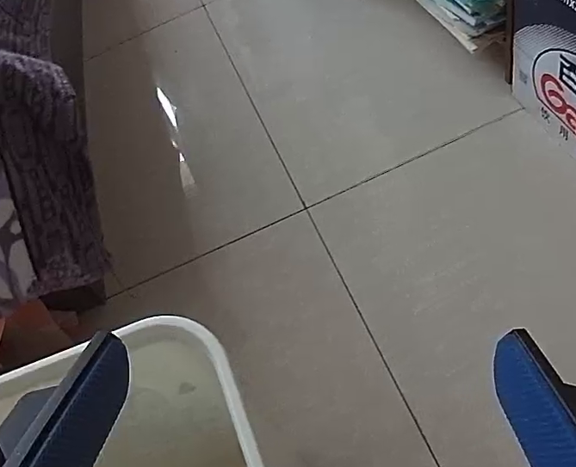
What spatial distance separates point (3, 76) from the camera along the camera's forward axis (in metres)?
0.412

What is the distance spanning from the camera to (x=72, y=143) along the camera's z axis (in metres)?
0.454

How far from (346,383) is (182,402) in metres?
0.209

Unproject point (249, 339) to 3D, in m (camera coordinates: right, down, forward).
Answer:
(-0.042, 0.115, 0.568)

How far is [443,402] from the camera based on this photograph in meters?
0.476

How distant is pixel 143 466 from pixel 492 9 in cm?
64.1

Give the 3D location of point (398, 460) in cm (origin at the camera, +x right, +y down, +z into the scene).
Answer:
(10.0, 21.3, 45.7)

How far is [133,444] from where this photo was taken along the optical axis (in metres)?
0.388

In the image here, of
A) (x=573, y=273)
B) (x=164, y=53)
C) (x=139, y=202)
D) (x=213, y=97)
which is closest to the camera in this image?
(x=573, y=273)

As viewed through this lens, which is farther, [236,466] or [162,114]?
[162,114]

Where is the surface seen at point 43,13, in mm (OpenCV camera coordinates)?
(-313, -272, 579)

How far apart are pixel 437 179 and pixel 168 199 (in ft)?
1.171

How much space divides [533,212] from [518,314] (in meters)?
0.129

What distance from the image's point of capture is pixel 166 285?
2.083ft

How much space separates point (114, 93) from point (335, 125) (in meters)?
0.436

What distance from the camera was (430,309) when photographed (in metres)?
0.534

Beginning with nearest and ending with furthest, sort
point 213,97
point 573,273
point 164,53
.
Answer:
point 573,273
point 213,97
point 164,53

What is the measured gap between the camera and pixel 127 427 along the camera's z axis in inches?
14.23

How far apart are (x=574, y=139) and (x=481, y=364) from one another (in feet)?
0.961

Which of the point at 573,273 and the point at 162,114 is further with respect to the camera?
the point at 162,114

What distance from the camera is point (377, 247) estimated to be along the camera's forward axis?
59.2 cm

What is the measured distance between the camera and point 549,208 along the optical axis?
21.97 inches
